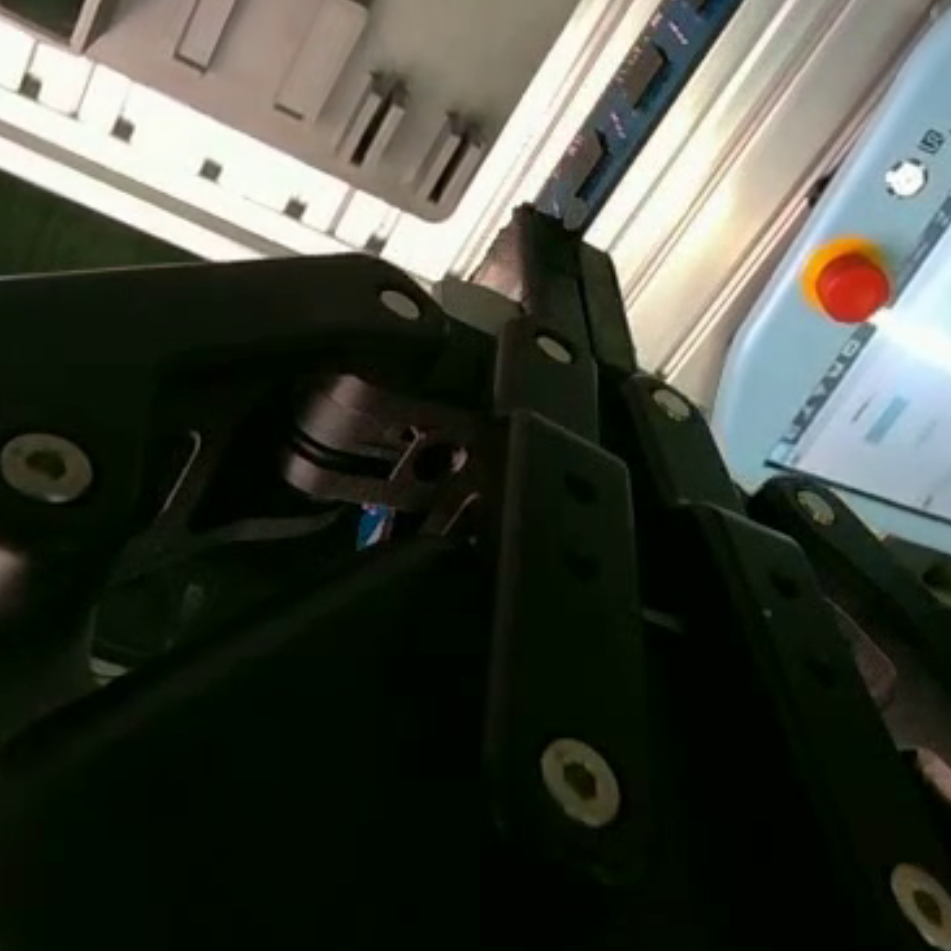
Judging by the image, how wide do you think the red button at pixel (853, 287) is? No need to be exact. 29 millimeters
